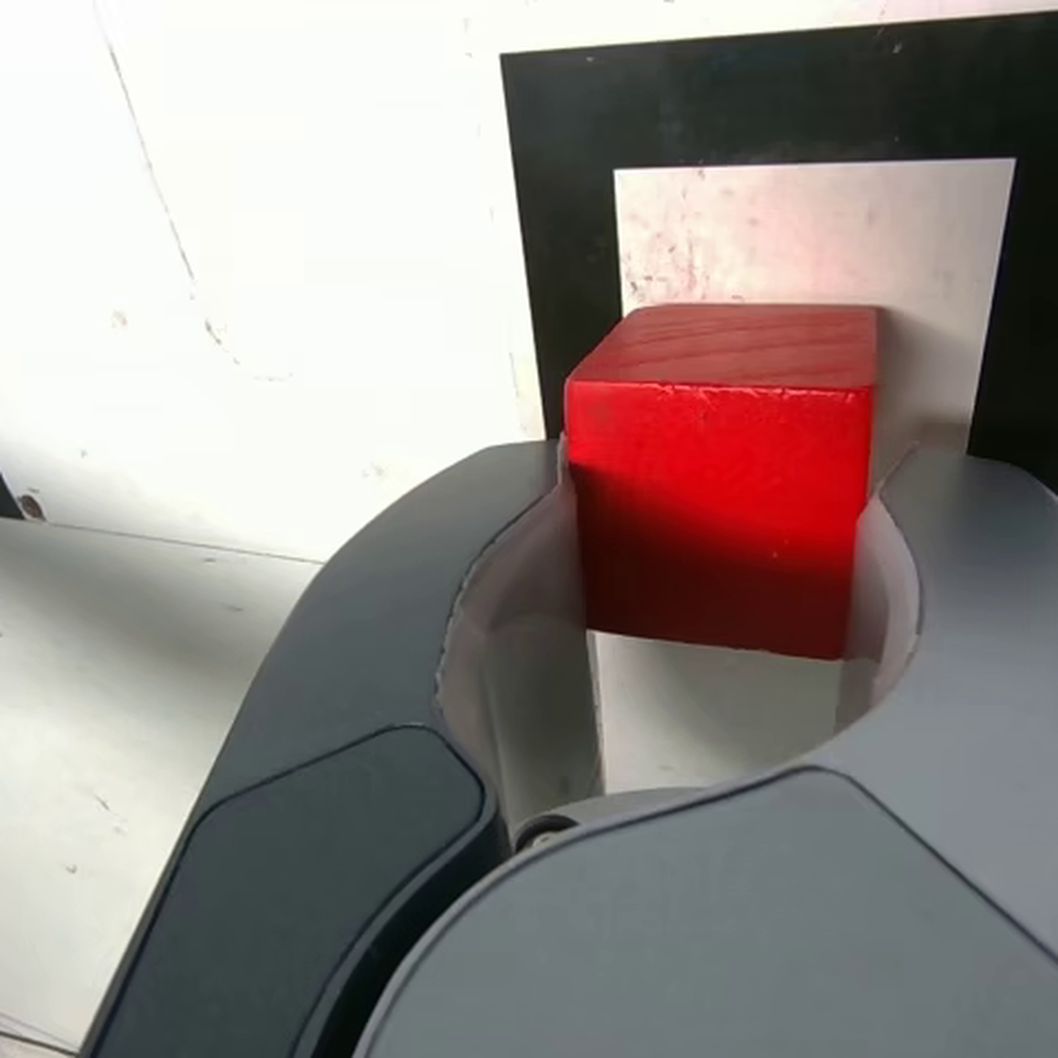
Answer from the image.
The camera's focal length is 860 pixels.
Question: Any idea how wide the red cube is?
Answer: 0.039 m

